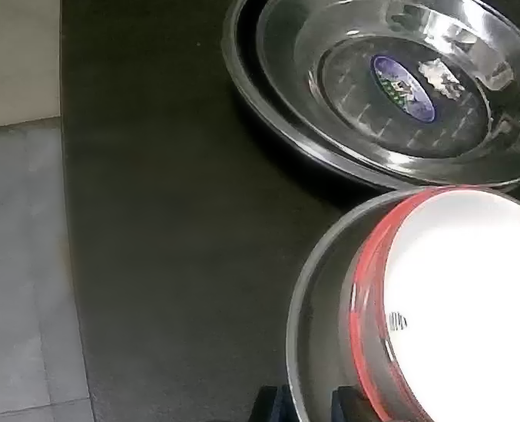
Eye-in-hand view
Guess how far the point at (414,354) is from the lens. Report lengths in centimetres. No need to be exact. 16
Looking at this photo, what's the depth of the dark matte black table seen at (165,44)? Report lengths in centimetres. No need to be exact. 28
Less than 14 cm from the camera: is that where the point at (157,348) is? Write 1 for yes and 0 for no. 0
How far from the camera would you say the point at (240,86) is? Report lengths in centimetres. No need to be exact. 23
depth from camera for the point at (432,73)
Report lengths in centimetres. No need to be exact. 29
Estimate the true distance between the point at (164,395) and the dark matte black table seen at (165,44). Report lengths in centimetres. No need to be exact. 18
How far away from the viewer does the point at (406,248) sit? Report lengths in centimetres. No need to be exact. 16
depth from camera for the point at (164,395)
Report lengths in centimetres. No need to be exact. 19
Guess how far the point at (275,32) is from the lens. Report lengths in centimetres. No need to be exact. 27
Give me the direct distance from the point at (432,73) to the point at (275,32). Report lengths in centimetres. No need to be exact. 9
